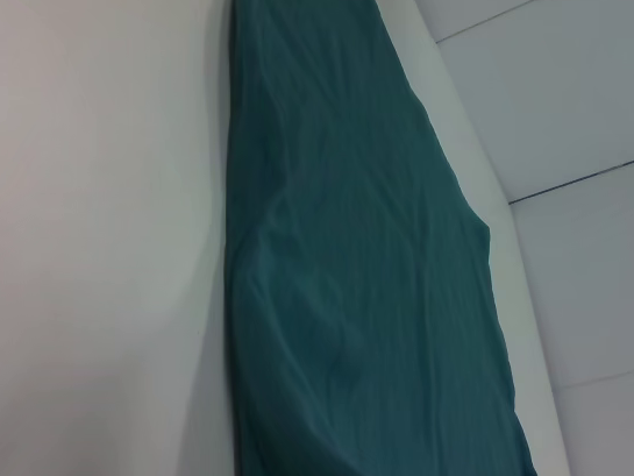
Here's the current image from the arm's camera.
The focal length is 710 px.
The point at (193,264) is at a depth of 258 millimetres.
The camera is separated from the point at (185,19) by 319 millimetres.
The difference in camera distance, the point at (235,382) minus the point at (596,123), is -911 millimetres.
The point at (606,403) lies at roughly 1020 millimetres from the camera.
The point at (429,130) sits 758 millimetres from the camera.
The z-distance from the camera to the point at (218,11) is 356 millimetres.
